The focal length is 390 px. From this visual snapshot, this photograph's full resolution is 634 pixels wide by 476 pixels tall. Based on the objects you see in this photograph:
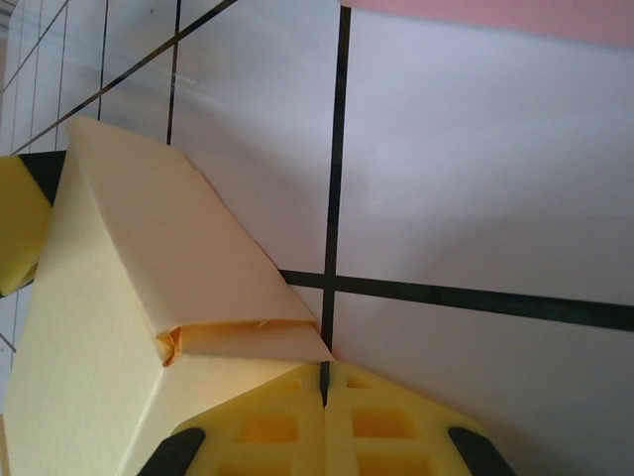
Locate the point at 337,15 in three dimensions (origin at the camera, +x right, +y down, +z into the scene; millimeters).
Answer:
(6, -62, 107)

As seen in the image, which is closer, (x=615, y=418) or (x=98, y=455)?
(x=615, y=418)

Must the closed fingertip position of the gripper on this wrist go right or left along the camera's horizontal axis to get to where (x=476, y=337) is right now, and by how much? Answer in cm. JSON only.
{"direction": "right", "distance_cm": 2.9}

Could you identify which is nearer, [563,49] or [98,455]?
[563,49]

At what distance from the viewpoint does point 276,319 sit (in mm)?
100

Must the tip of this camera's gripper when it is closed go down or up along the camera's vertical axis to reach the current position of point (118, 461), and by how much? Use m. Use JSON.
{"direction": "down", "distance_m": 0.022}

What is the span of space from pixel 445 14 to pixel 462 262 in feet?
0.18

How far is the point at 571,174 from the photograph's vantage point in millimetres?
67

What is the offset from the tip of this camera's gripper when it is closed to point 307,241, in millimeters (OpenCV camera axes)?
(-5, -35, 16)

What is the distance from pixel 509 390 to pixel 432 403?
1.5cm

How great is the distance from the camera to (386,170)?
0.305ft

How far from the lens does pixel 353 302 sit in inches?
3.84

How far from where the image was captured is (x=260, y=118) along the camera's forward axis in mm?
128

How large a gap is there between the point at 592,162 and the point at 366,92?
54 millimetres

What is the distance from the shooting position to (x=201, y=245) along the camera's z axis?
0.374 feet

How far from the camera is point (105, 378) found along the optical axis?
0.349 ft

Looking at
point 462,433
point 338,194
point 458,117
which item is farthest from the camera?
point 338,194

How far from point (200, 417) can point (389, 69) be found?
0.09 meters

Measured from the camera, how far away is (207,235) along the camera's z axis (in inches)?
4.67

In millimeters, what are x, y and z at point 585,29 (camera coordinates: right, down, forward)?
(46, -36, 66)

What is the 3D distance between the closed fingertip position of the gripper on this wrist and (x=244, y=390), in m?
0.02

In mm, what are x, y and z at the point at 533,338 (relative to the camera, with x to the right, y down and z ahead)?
(39, 17, 69)

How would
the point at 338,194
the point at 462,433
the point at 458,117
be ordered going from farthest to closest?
the point at 338,194 > the point at 458,117 > the point at 462,433

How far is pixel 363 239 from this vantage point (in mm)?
96

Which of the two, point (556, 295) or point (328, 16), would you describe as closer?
point (556, 295)

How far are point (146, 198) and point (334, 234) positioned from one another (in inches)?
2.42

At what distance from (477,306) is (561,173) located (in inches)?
1.12
